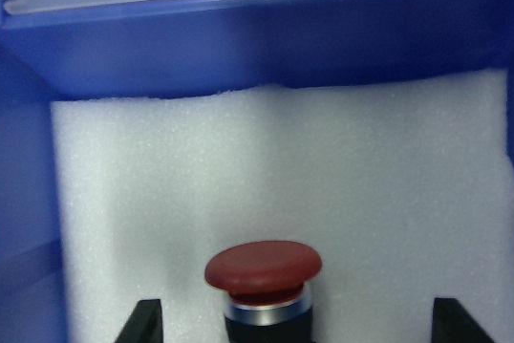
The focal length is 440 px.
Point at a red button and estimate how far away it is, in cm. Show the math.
Position in the image: (261, 271)
Opposite edges: (205, 272), (317, 272)
Span in the image = 317 - 205 = 112 px
Real span ≈ 3.5 cm
Depth = focal length · real span / span in the image = 440 · 3.5 / 112 = 13.8 cm
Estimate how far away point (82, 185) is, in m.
0.169
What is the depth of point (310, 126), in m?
0.166
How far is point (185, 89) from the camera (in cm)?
16.9
